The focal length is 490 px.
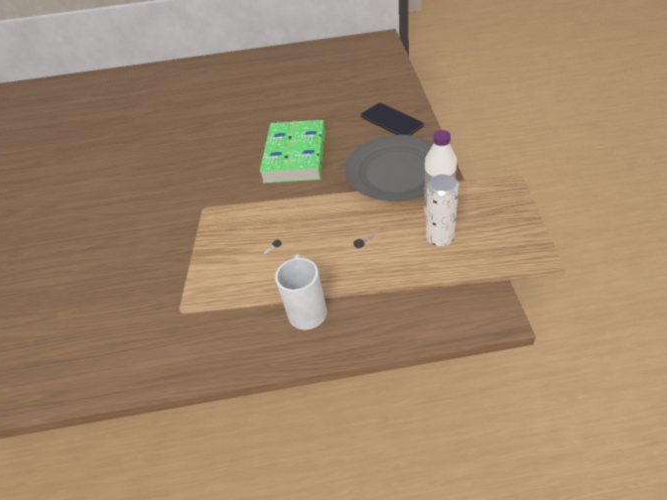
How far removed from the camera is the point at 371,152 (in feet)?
3.586

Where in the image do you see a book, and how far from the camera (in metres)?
(293, 152), 1.098 metres

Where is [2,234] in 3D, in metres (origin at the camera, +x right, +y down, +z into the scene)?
(-0.686, -0.033, 1.071)

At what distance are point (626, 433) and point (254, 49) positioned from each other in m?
1.630

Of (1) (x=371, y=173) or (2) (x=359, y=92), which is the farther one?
(2) (x=359, y=92)

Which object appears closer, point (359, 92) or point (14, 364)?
point (14, 364)

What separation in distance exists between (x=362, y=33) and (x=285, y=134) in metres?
0.605

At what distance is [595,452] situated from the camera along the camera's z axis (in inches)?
54.28

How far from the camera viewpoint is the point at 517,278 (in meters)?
0.822

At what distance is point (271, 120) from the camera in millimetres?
1254

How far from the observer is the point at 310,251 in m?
0.926

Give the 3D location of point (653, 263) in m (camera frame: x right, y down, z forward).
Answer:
(1.235, 0.051, 1.799)

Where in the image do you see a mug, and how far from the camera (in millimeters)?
(303,301), 752 millimeters

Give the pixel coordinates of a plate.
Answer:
(389, 168)

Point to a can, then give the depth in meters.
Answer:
[441, 209], 0.821 meters

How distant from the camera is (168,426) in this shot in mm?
1623

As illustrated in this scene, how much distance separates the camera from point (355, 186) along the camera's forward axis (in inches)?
39.75

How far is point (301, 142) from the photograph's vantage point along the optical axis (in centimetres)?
112.0

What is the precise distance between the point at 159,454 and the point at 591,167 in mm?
2126

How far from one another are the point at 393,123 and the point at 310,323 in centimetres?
59.4
